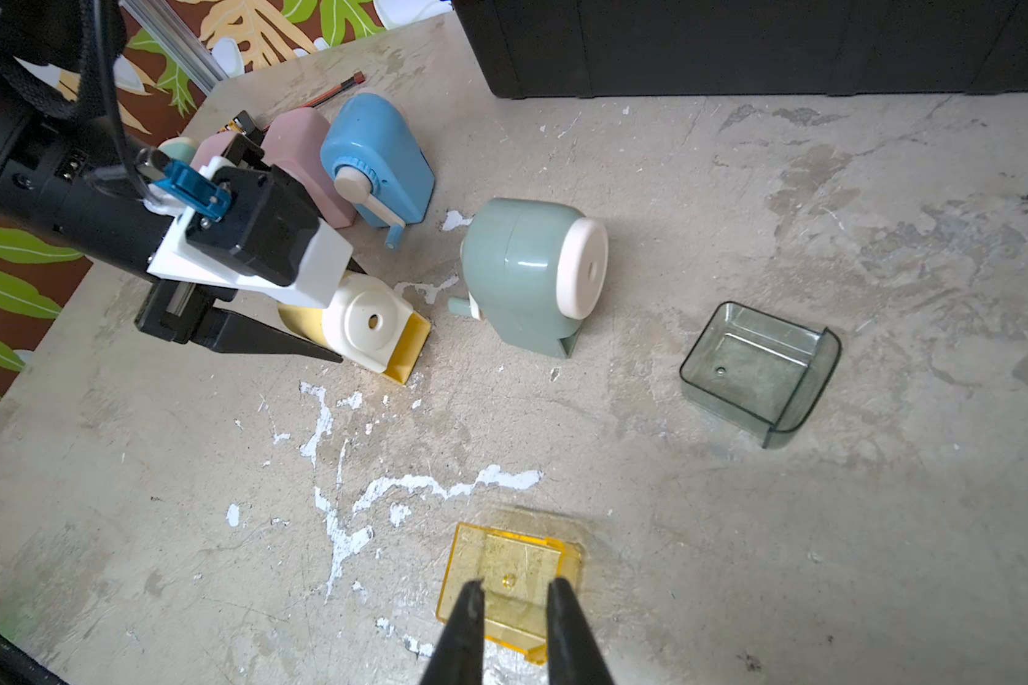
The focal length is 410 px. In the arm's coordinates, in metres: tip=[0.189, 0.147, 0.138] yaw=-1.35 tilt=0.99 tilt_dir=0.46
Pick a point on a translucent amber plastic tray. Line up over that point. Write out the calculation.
Translucent amber plastic tray: pixel (515, 563)
Spot straight below the gripper: (600, 603)
Offset right in the image ≈ -0.044 m
Offset up in the image ≈ 0.017 m
Image right, in the arm's axes = (cos(yaw), sin(yaw)) = (cos(-1.35), sin(-1.35)) = (0.219, -0.976)
Image up, in the arm's axes = (-sin(yaw), cos(yaw)) = (0.976, 0.219)
Move = offset right · image right + offset up · image up = -0.044 · (0.219, -0.976) + 0.017 · (0.976, 0.219) = (0.007, 0.047) m
Target = tip + move = (0.189, 0.147) + (0.007, 0.047) = (0.196, 0.194) m
Length of the move = √(0.007² + 0.047²) = 0.048 m
Lined up to begin with (within 0.02 m)? 0.048 ≥ 0.02, so no
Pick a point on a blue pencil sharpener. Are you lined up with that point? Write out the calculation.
Blue pencil sharpener: pixel (372, 157)
Spot straight below the gripper: (600, 603)
Offset right in the image ≈ -0.134 m
Offset up in the image ≈ 0.273 m
Image right, in the arm's axes = (cos(yaw), sin(yaw)) = (cos(-1.35), sin(-1.35)) = (0.219, -0.976)
Image up, in the arm's axes = (-sin(yaw), cos(yaw)) = (0.976, 0.219)
Move = offset right · image right + offset up · image up = -0.134 · (0.219, -0.976) + 0.273 · (0.976, 0.219) = (0.237, 0.191) m
Target = tip + move = (0.189, 0.147) + (0.237, 0.191) = (0.426, 0.338) m
Length of the move = √(0.237² + 0.191²) = 0.304 m
Lined up (within 0.02 m)? 0.304 ≥ 0.02, so no
